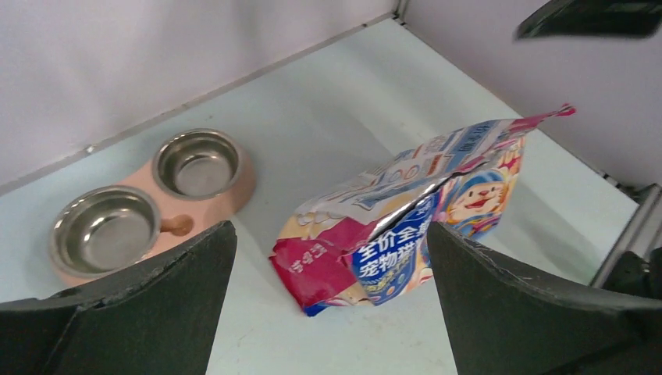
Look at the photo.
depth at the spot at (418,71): 786 mm
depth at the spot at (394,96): 730 mm
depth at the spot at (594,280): 572 mm
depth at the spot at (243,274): 491 mm
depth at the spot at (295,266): 439 mm
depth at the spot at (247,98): 668 mm
